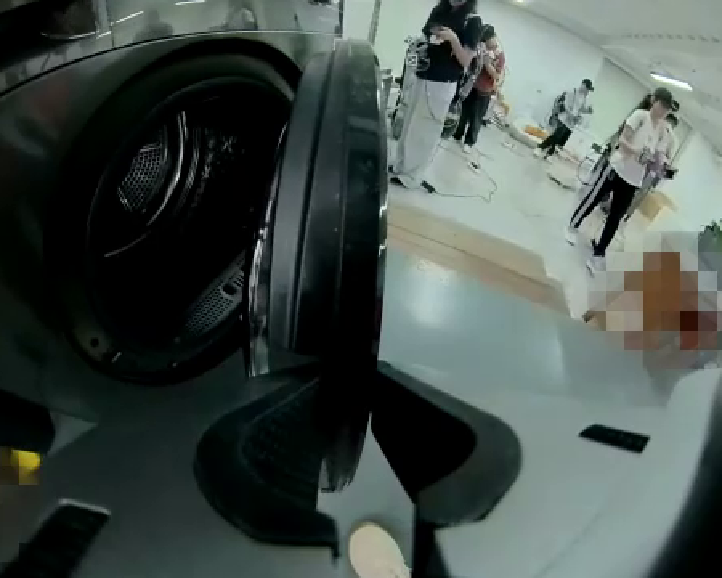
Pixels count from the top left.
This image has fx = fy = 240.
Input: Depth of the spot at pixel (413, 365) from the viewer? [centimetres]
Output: 73.8 centimetres
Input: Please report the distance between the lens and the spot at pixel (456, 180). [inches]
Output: 83.1 inches
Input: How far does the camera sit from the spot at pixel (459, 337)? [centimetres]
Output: 81.0 centimetres
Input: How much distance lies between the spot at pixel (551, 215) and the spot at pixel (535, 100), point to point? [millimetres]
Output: 3388 millimetres
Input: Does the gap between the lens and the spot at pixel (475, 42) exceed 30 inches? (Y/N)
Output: Y
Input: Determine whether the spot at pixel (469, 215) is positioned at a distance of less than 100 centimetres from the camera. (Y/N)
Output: N
